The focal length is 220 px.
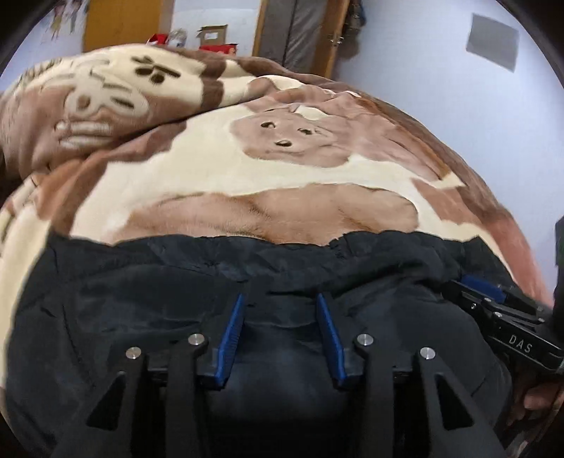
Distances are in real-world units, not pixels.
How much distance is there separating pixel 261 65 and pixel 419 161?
2.013ft

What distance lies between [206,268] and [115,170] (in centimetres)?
26.6

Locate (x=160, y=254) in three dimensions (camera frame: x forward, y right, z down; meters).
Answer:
(0.145, -0.088, 0.010)

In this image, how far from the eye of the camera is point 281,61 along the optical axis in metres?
2.020

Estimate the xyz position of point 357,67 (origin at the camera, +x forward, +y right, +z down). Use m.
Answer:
(1.552, 0.794, -1.770)

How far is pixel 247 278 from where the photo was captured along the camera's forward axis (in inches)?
5.49

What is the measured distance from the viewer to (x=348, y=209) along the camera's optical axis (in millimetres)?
267

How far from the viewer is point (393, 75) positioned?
1.181 m

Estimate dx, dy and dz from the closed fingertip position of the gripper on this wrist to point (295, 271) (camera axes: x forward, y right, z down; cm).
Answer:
(0.8, 1.1, -1.6)

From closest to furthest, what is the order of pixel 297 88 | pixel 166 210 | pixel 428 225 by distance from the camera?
pixel 166 210 → pixel 428 225 → pixel 297 88

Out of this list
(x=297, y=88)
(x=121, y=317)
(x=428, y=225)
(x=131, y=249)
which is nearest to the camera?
(x=121, y=317)

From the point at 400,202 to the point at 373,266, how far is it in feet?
0.742

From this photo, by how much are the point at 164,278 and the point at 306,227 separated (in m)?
0.157

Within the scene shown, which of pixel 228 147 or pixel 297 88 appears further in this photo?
pixel 297 88

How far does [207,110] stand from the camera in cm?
43.4

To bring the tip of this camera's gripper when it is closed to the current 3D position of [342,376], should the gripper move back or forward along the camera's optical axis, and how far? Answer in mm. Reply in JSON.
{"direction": "back", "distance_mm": 72}

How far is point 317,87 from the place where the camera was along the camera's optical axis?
2.038 ft

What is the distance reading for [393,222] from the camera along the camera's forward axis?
10.46 inches

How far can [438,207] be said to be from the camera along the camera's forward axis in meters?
0.312

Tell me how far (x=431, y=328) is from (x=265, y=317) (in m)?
0.105

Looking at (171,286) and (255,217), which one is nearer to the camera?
(171,286)

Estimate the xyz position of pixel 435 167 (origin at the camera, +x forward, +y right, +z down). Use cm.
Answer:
(40.7, 38.5, -18.3)

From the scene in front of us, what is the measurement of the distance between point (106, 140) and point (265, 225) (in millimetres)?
378

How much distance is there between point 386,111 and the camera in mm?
622

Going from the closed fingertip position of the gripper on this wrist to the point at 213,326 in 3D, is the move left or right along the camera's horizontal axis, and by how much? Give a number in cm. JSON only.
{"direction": "left", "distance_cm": 2.6}

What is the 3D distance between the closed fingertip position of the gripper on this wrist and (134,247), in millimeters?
121
